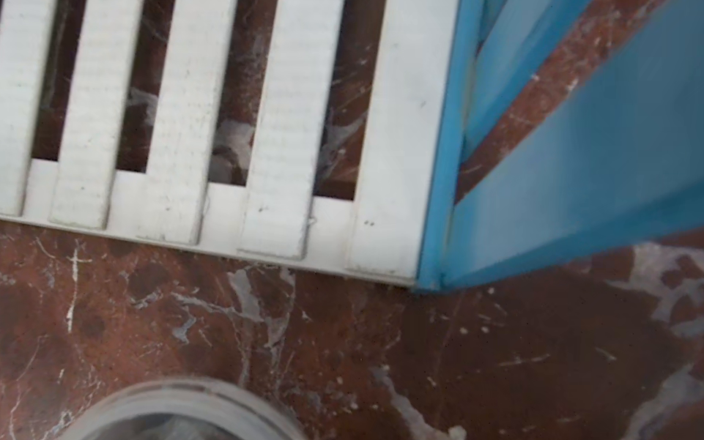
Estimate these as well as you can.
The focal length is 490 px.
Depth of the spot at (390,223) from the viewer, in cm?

14.4

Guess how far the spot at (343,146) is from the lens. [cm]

15.9

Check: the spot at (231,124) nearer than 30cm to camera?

Yes.

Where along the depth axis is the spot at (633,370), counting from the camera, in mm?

158

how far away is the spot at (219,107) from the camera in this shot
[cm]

14.9

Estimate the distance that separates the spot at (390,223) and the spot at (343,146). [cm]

2.9

